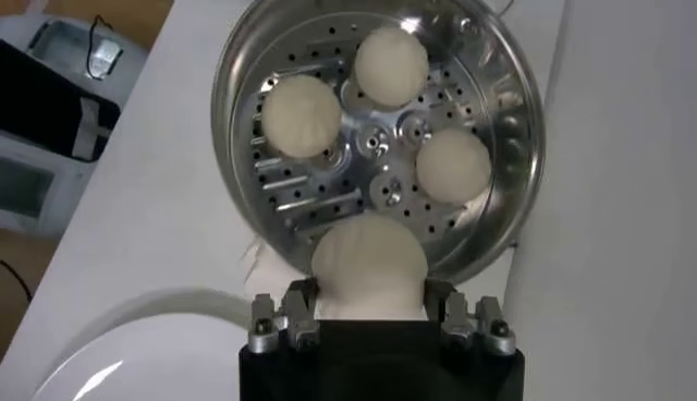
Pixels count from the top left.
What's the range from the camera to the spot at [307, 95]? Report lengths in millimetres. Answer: 315 millimetres, roughly.
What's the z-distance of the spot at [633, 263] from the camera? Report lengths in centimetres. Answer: Looks like 38.8 centimetres.
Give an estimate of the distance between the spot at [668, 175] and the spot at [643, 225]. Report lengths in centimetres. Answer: Straight line: 5.7 centimetres.
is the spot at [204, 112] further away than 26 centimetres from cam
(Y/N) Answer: Y
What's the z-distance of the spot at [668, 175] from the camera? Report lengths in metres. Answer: 0.384 metres from the camera.
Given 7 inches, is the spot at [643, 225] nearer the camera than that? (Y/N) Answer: N
